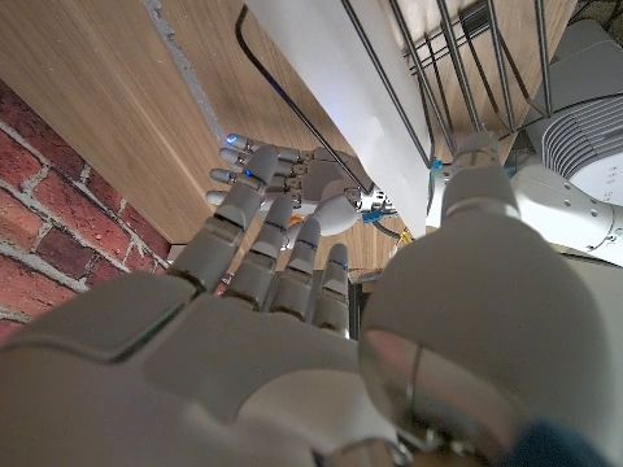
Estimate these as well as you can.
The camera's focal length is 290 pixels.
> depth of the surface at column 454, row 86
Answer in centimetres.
36.7
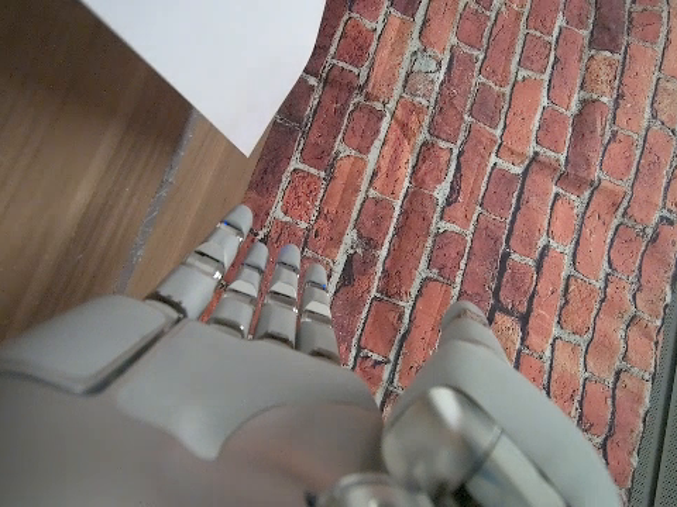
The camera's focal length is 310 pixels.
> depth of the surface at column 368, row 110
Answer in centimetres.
58.1
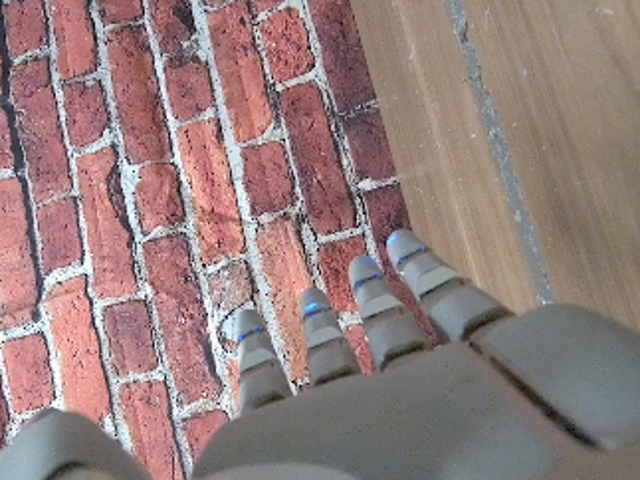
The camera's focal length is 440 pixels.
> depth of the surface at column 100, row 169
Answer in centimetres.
54.8
